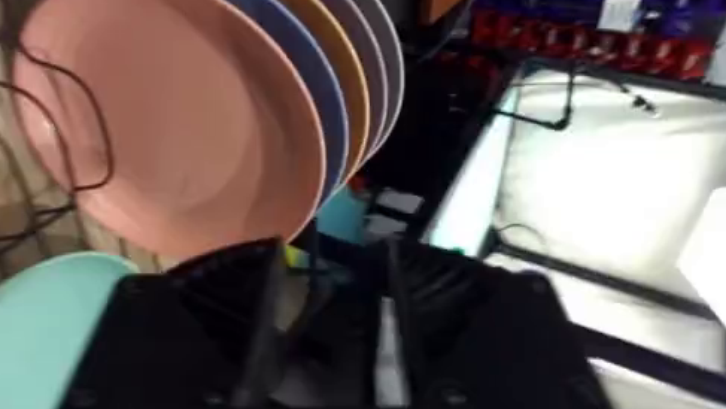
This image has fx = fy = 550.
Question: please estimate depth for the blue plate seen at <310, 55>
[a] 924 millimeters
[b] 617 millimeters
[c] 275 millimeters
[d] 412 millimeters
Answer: c

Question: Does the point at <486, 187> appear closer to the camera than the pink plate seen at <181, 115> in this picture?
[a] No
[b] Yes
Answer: a

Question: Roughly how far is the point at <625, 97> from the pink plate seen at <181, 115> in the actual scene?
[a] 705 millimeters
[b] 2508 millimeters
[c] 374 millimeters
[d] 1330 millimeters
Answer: b

